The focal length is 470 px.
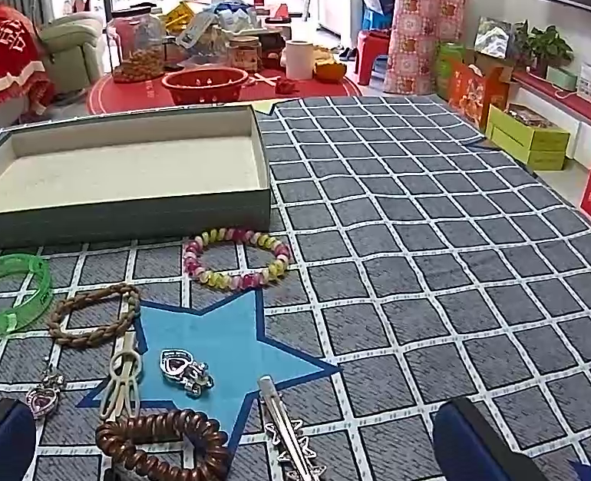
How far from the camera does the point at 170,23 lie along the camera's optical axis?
1.57 metres

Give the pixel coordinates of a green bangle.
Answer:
(6, 292)

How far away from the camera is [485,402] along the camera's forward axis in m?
0.23

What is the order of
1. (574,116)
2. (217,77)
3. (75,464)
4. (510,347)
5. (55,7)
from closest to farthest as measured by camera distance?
(75,464), (510,347), (217,77), (574,116), (55,7)

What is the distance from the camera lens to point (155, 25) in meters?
1.29

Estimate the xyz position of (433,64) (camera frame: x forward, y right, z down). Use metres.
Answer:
(2.596, 0.838, -1.038)

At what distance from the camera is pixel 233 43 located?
1240 mm

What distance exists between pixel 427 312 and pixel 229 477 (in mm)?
160

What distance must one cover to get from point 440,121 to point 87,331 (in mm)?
508

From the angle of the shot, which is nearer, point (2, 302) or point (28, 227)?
point (2, 302)

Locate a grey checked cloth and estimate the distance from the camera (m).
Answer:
(397, 237), 0.359 m

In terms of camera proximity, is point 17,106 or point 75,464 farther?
point 17,106

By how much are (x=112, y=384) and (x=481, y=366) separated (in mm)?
206

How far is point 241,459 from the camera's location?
200 millimetres

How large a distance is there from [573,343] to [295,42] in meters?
1.11

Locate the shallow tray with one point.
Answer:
(99, 223)

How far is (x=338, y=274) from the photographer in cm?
31.8

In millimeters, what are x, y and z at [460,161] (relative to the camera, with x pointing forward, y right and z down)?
(489, 181, -86)

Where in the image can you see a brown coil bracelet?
(164,446)

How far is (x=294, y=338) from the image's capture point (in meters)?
0.27

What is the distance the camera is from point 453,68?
2.42 m
